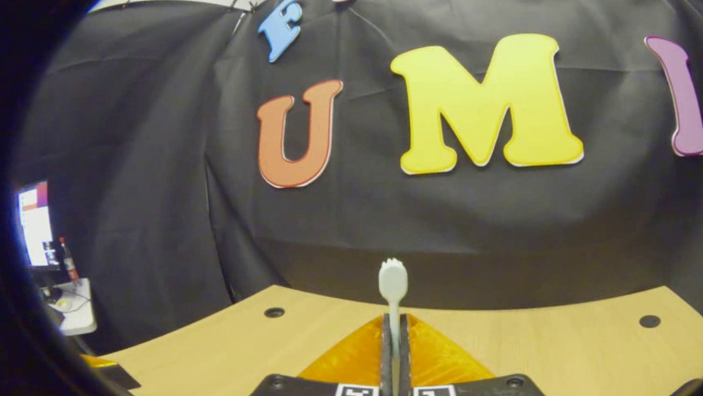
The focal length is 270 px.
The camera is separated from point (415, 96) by 51.0 centimeters.
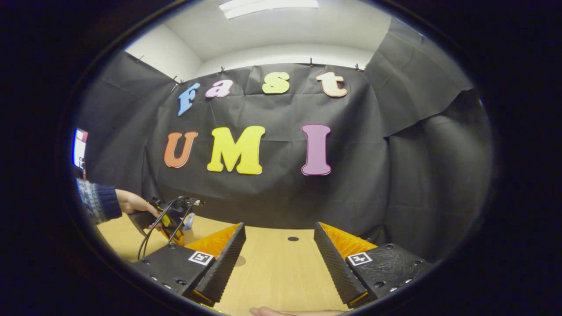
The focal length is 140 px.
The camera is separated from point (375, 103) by 66.7 centimeters.
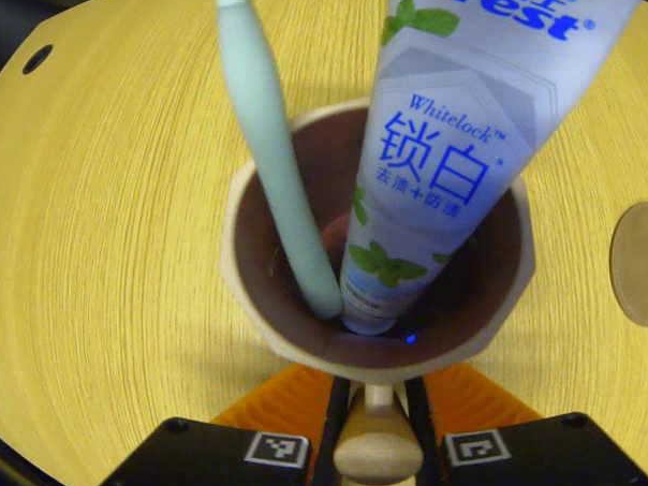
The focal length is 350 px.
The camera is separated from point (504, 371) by 18.9 centimeters.
